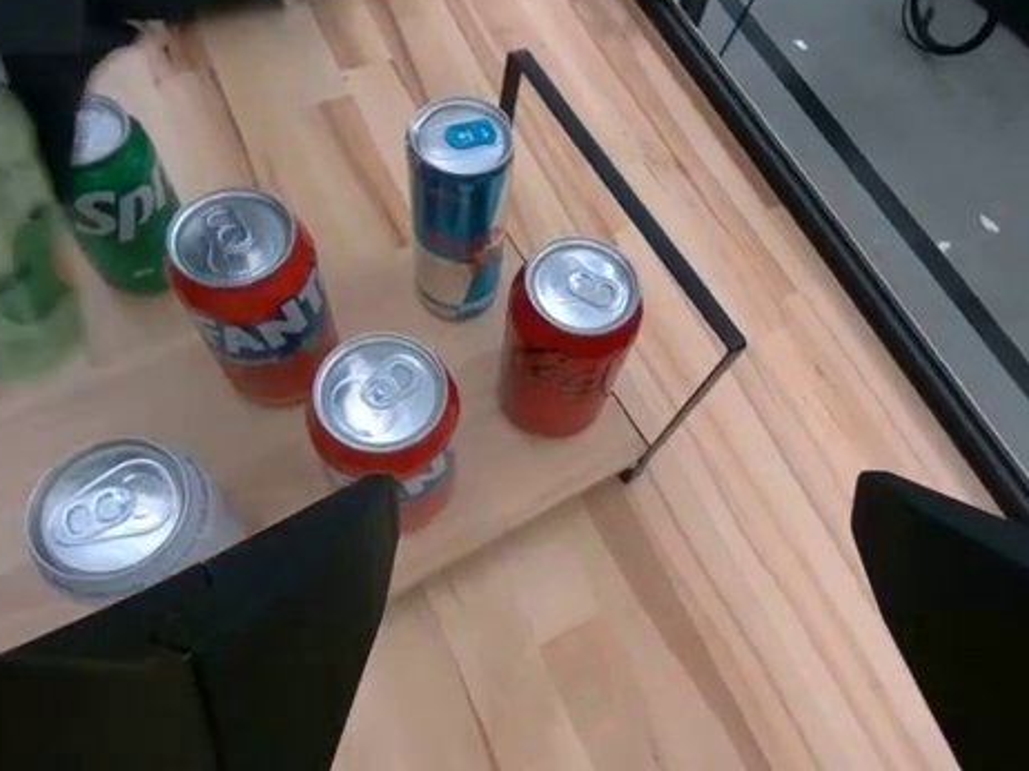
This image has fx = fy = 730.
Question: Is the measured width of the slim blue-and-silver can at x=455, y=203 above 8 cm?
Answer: No

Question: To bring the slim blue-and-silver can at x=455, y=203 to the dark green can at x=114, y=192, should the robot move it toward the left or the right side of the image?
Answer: Left

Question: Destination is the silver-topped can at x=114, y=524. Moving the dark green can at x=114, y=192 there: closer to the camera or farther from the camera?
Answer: Closer

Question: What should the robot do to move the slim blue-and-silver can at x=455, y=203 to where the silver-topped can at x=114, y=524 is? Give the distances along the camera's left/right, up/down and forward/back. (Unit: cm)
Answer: Left 11.0 cm, down 14.1 cm and back 10.1 cm

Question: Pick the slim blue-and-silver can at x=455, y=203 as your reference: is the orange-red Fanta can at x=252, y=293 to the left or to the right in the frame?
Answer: Left

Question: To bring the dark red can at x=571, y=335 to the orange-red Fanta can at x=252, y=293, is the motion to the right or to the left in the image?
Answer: Left

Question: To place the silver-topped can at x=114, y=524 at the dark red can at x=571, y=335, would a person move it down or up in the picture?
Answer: Up

